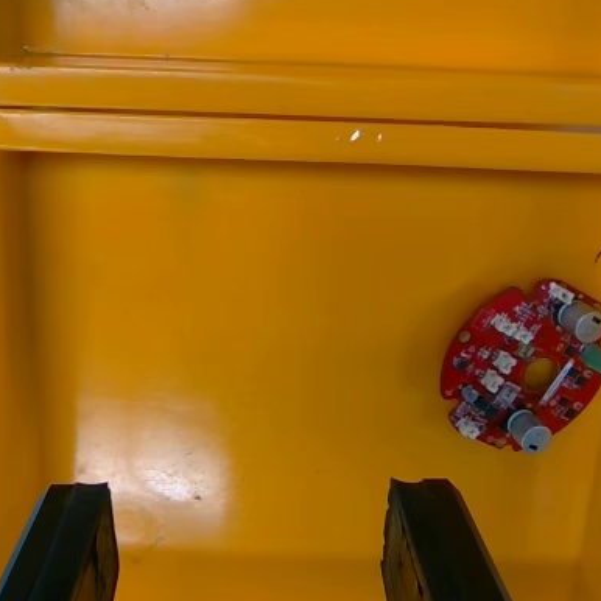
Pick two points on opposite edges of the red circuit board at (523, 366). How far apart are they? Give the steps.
Physical size ≈ 9.2 cm
Edges: (464, 433), (588, 294)
Size in the image = √((588 − 464)² + (433 − 294)²) = 186 px
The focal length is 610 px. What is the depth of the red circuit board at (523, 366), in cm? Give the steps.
Distance = focal length × physical size / size in the image = 610 × 9.2 / 186 = 30.2 cm
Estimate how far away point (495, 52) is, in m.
0.28
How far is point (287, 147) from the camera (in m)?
0.23
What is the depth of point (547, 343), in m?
0.30
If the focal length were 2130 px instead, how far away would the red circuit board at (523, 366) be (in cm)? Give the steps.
Distance = focal length × physical size / size in the image = 2130 × 9.2 / 186 = 105.4 cm
